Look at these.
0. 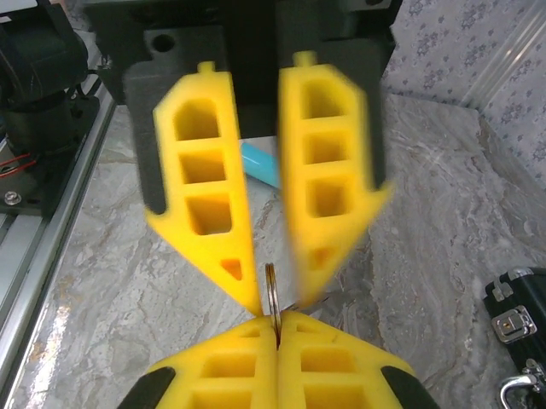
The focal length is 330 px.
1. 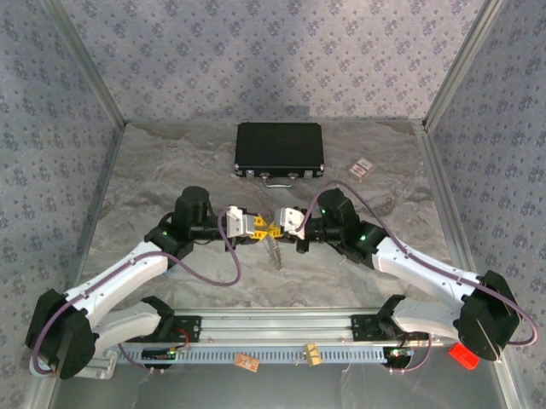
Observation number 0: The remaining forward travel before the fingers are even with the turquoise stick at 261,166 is 31.2 cm.
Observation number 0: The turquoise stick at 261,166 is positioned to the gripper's left.
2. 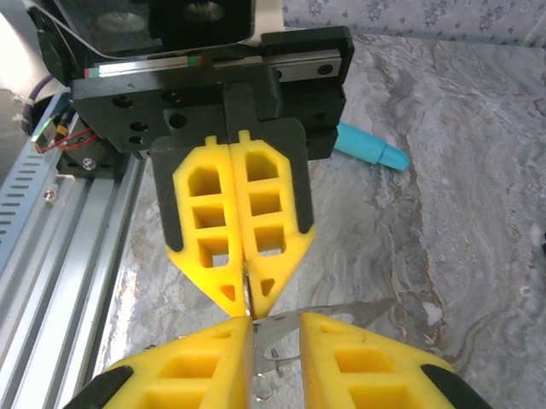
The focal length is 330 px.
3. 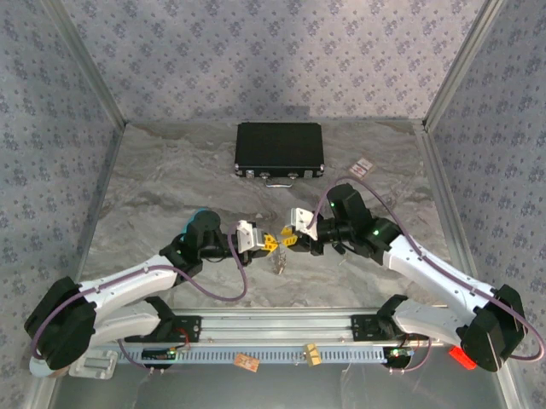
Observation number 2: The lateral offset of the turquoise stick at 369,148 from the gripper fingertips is 11.3 cm right.
